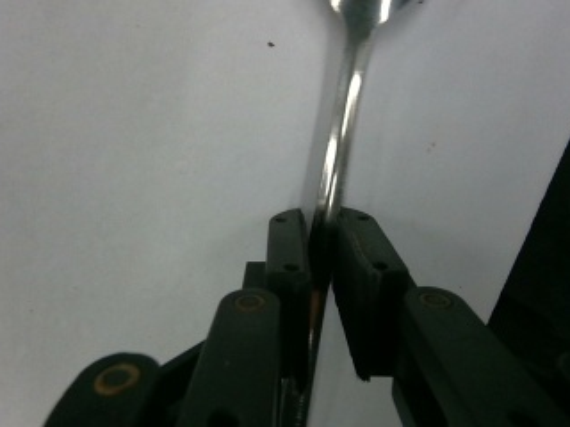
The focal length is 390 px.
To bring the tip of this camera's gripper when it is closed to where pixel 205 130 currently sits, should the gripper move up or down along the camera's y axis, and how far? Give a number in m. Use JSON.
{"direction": "up", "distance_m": 0.028}

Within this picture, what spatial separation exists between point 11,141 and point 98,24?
0.039m

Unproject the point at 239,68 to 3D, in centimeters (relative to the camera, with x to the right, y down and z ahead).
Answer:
(-1.1, -3.7, 9.7)

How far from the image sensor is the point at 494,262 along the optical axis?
0.355 feet

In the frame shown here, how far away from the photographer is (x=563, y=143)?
0.333ft

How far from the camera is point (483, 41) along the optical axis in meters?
0.096

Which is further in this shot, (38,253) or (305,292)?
(38,253)

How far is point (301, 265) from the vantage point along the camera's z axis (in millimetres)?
74

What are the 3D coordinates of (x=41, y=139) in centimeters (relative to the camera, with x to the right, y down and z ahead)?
(-6.4, -1.9, 10.1)

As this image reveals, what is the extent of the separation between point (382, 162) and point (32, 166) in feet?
0.306

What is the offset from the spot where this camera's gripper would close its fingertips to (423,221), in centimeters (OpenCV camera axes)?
(2.7, -0.4, -0.7)

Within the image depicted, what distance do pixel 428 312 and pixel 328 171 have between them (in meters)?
0.049

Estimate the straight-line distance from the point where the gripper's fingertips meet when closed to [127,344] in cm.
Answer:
6.5

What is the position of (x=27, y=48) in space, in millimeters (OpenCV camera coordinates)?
(-65, -42, 96)

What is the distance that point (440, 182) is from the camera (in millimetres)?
104

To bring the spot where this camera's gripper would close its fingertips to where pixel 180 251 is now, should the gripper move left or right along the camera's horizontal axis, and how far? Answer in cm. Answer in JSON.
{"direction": "left", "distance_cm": 4.0}

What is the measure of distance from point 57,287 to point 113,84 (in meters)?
0.059

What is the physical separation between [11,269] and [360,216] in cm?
9.8

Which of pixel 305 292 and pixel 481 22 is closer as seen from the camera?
pixel 305 292

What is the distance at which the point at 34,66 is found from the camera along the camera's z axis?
97mm

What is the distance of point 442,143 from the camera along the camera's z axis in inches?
3.99

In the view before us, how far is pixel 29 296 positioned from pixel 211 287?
5.2cm

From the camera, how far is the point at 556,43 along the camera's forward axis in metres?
0.096

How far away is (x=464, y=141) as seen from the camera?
0.101m

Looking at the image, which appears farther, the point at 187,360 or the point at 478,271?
the point at 478,271
